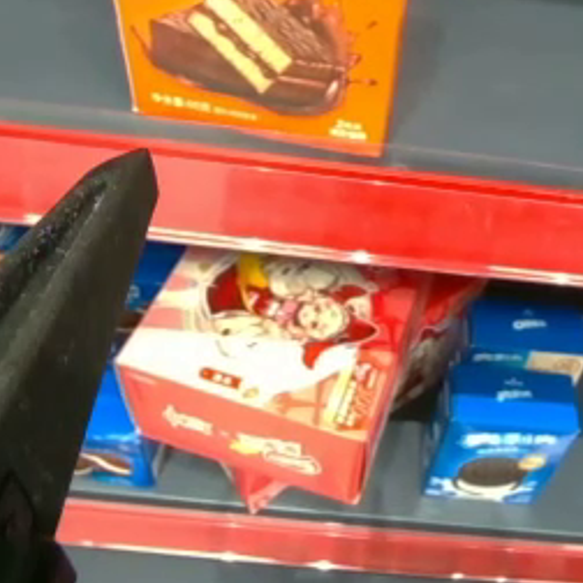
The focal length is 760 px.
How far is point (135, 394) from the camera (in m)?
0.447
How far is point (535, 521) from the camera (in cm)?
61.6
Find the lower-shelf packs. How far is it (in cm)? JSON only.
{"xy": [341, 378], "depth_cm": 43.4}
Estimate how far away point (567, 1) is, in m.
0.386
